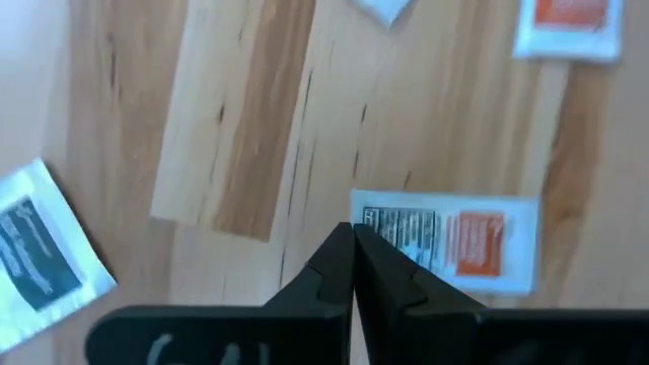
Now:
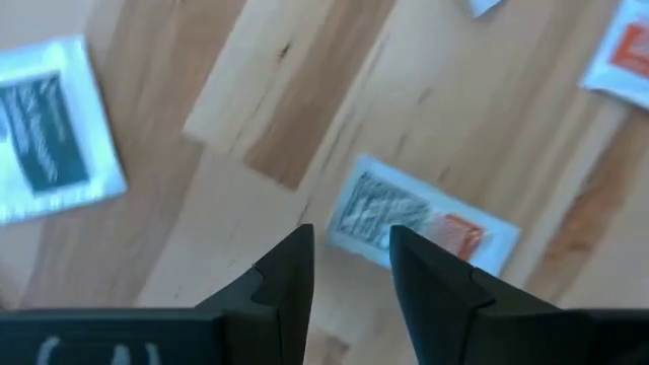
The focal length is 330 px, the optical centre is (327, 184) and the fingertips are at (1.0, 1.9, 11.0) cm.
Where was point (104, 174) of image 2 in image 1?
[93, 276]
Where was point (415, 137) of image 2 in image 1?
[368, 154]
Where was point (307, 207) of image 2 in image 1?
[284, 251]
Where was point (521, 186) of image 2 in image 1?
[489, 169]
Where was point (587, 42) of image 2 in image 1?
[507, 13]
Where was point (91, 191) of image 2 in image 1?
[85, 293]
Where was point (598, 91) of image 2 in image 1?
[533, 56]
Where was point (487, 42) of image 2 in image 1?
[408, 44]
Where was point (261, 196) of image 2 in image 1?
[239, 253]
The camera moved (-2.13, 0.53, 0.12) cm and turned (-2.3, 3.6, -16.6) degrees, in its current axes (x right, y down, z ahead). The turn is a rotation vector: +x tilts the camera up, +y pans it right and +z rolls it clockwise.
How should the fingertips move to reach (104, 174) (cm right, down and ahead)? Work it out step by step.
Match in image 1: (93, 276)
Lens distortion: small
Without the rotation = (93, 276) rotated by (2.3, -3.6, 16.6) degrees = (46, 190)
Disparity in x = 46 - 104 = -58 px
Pixels from centre = 46 - 327 = -281 px
Depth = (focal length · move right - pixels from centre · move ahead) / disparity = (330 · (-2.13) - (-281) · 0.12) / (-58) = (-702.9 - (-33.72)) / (-58) = -669.18 / (-58) = 11.5 cm
Right of the camera = (x - centre x) · depth / focal length = (104 - 327) · 11.5 / 330 = -7.8 cm
Down from the camera = (y - centre y) · depth / focal length = (174 - 184) · 11.5 / 330 = -0.3 cm
From the fingertips = (right, down, depth) - fingertips = (-7.8, -0.3, 11.5) - (1.0, 1.9, 11.0) = (-8.8, -2.2, 0.5) cm
Would the fingertips close on that exact spot? no
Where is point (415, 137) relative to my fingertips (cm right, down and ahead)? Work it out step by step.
Match in image 1: (368, 154)
Lens distortion: small
Without the rotation = (368, 154) rotated by (2.3, -3.6, 16.6) degrees = (356, 151)
Disparity in x = 356 - 415 = -59 px
Pixels from centre = 356 - 327 = 29 px
Depth = (focal length · move right - pixels from centre · move ahead) / disparity = (330 · (-2.13) - 29 · 0.12) / (-59) = (-702.9 - 3.48) / (-59) = -706.38 / (-59) = 12.0 cm
Right of the camera = (x - centre x) · depth / focal length = (415 - 327) · 12.0 / 330 = 3.2 cm
Down from the camera = (y - centre y) · depth / focal length = (137 - 184) · 12.0 / 330 = -1.7 cm
From the fingertips = (right, down, depth) - fingertips = (3.2, -1.7, 12.0) - (1.0, 1.9, 11.0) = (2.2, -3.6, 1.0) cm
Would the fingertips close on that exact spot? no
